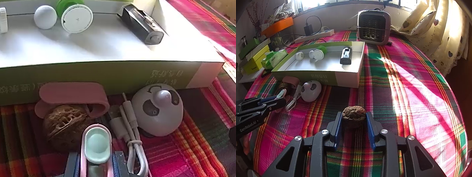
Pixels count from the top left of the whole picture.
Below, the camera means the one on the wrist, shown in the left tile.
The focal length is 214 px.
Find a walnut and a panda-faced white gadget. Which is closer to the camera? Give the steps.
Walnut: at (64, 125), depth ≈ 12.0 cm
Panda-faced white gadget: at (159, 109), depth ≈ 14.8 cm
Depths: 12.0 < 14.8
Answer: walnut
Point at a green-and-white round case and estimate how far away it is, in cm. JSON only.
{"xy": [76, 16], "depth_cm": 20.4}
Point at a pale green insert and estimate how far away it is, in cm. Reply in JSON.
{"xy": [95, 163], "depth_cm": 11.0}
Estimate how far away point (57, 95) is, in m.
0.133
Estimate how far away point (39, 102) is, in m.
0.137
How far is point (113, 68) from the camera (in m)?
0.145
